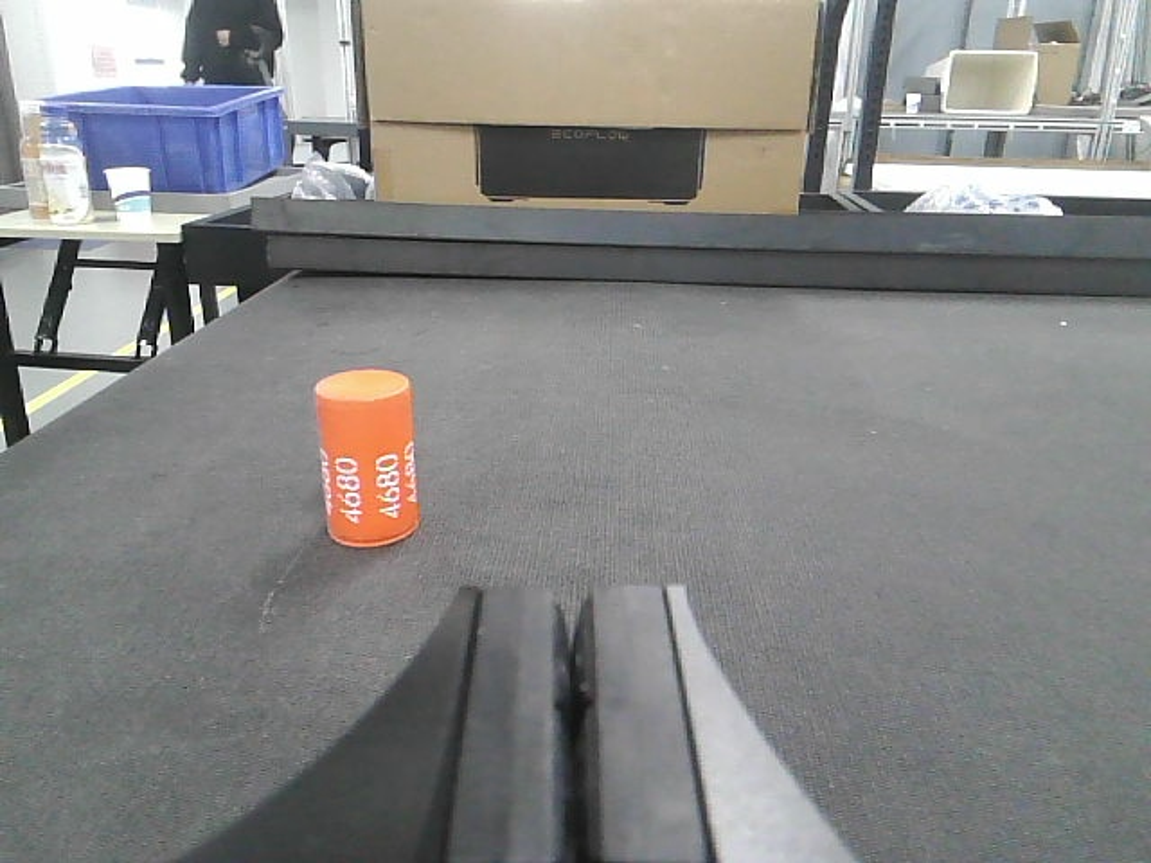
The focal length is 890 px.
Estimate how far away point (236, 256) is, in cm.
136.4
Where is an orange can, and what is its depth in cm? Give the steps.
Pixel: (367, 459)
Edges: (362, 369), (373, 546)
Span in the image = sqrt((373 - 362)**2 + (546 - 369)**2) = 177 px
Real span ~ 8.8 cm
Distance from the camera = focal length * real span / span in the image = 890 * 8.8 / 177 = 44.2 cm
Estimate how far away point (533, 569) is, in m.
0.423
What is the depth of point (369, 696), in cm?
35.0
